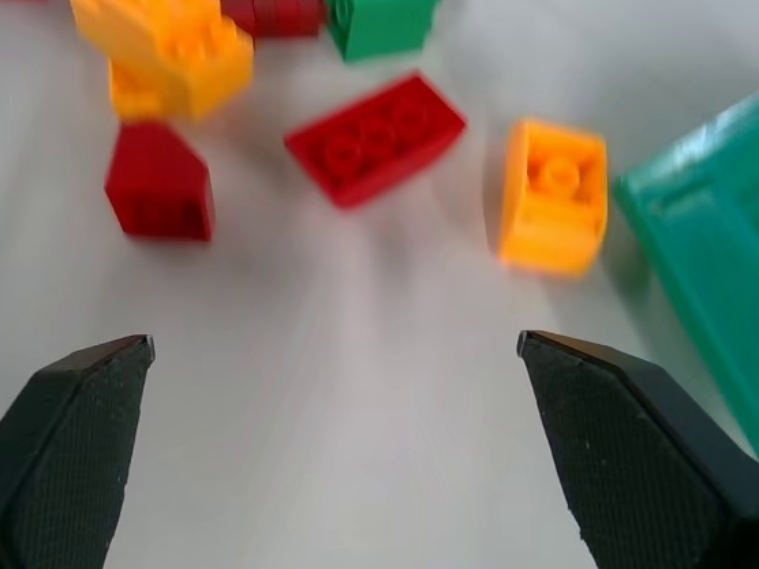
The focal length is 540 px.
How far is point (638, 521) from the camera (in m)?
0.068
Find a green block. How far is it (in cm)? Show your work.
Location: (378, 17)
Endpoints: (329, 20), (432, 20)
Size in pixels = 432 − 329 = 103 px
Real size ≈ 4.2 cm
Distance = focal length × real size / size in pixels = 540 × 4.2 / 103 = 22.0 cm
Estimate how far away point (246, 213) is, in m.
0.191
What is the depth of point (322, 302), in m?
0.182
